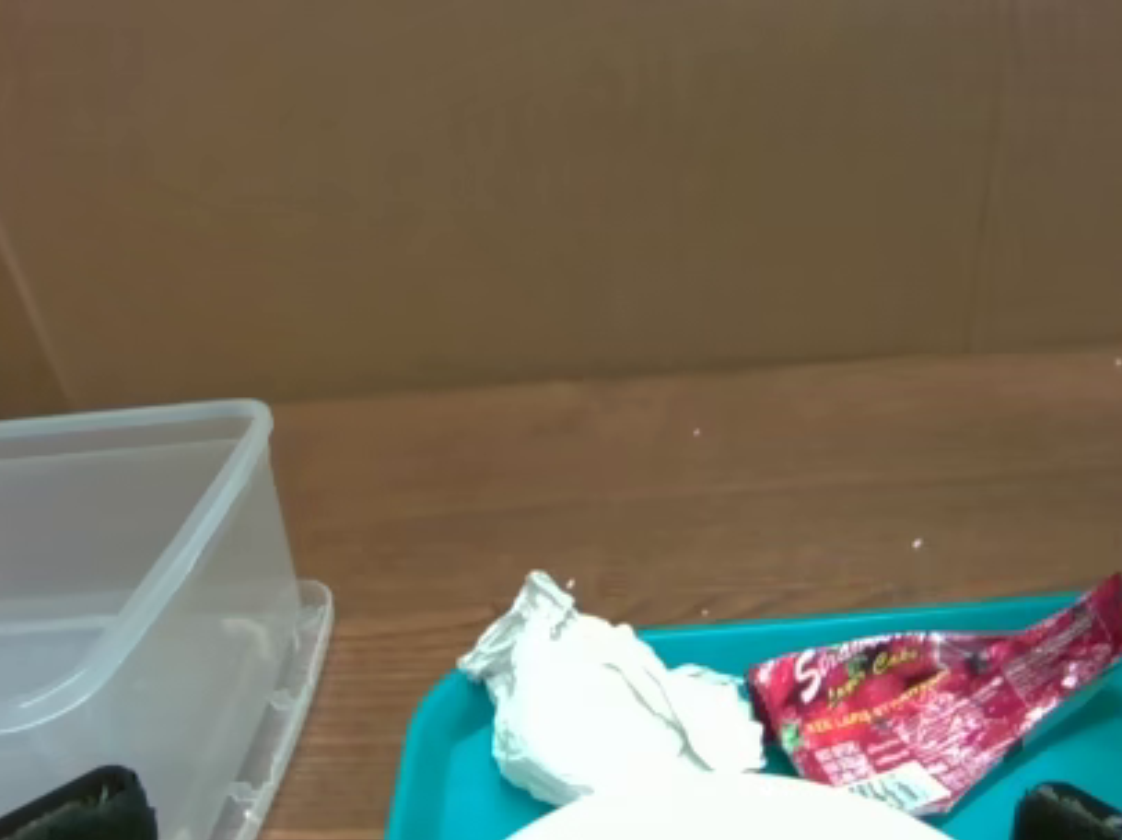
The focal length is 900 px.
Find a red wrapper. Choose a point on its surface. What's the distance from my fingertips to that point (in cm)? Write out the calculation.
Where the fingertips would meet: at (577, 818), depth ~ 9.5 cm
Red wrapper: at (899, 714), depth ~ 30.3 cm
Ahead = object depth - fingertip depth = 30.3 - 9.5 = 20.8 cm
Right of the fingertips ~ 10.7 cm
Down from the fingertips ~ 3.8 cm
Straight-line distance = sqrt(ahead**2 + right**2 + down**2) = sqrt(20.8**2 + 10.7**2 + 3.8**2) = 23.7 cm
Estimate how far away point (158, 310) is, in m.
0.623
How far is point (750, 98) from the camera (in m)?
0.525
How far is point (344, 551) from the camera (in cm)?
46.3
